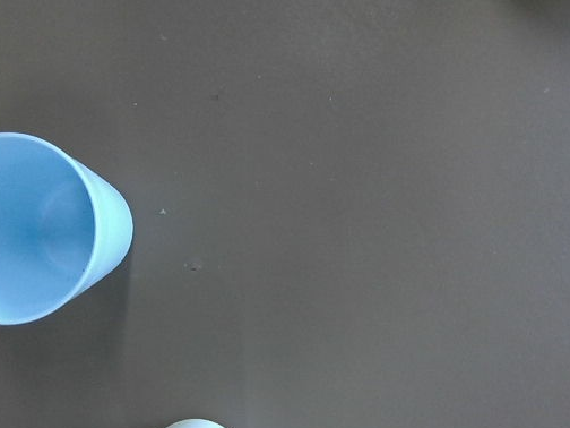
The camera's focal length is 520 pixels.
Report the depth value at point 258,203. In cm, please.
about 28.6 cm
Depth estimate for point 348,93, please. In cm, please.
about 28.9 cm
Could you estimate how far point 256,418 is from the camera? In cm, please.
about 28.2 cm
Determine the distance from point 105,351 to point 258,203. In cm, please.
about 11.8 cm
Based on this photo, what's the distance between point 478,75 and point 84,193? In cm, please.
about 22.3 cm
